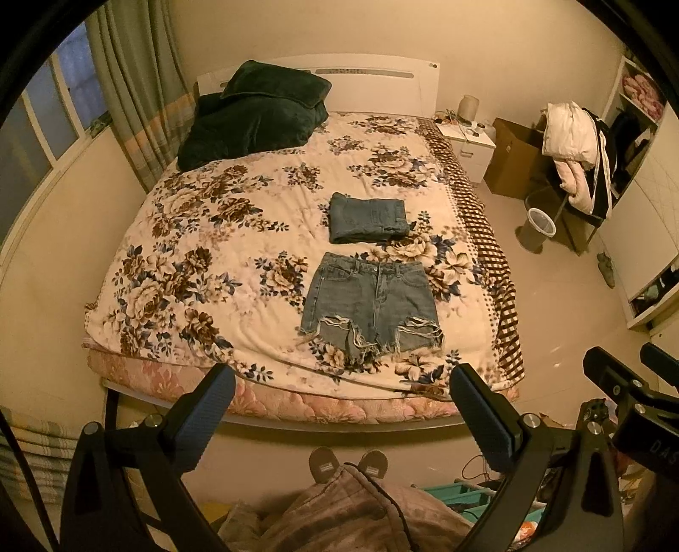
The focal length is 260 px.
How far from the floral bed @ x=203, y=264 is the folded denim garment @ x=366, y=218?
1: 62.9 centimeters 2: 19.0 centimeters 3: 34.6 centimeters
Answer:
1
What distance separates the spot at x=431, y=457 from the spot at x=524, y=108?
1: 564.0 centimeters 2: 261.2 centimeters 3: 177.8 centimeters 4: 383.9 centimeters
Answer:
2
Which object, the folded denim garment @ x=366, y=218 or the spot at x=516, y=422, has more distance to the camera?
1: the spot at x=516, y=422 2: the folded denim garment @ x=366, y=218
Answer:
2
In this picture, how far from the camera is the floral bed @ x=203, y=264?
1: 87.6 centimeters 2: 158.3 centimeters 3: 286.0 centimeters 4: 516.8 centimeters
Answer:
1
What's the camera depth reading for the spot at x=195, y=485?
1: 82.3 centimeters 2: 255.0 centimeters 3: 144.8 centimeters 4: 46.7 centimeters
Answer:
1
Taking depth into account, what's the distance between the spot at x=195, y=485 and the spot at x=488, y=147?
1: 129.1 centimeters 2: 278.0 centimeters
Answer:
2
